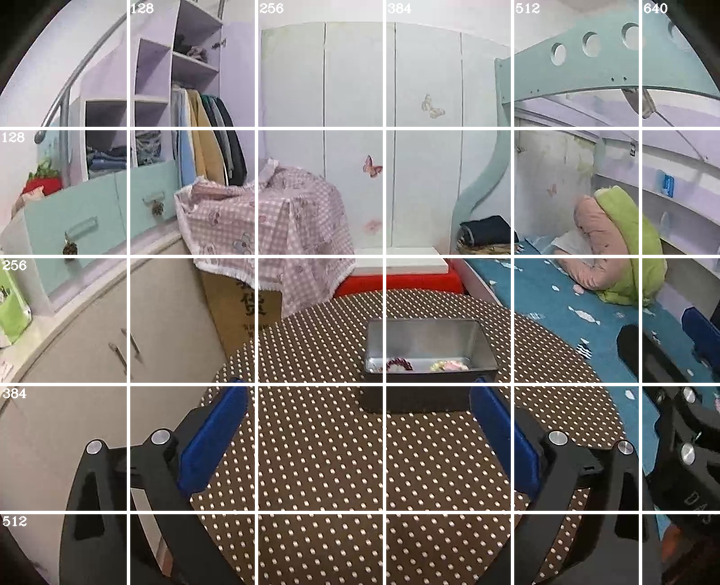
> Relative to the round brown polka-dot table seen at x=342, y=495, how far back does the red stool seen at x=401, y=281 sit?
around 122.8cm
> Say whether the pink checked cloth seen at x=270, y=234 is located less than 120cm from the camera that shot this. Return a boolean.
true
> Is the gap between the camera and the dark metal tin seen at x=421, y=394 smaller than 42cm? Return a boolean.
true
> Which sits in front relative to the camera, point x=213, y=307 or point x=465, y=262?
point x=213, y=307
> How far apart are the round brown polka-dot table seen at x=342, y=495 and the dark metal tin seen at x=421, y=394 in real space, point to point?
around 13.4cm
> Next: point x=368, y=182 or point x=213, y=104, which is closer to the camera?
point x=213, y=104
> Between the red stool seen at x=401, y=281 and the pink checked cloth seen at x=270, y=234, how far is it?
around 77.1cm
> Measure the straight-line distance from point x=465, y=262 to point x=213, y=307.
around 131.3cm
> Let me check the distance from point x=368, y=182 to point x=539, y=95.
around 110.3cm
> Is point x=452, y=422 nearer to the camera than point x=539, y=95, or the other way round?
point x=452, y=422
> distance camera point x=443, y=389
around 27.7cm
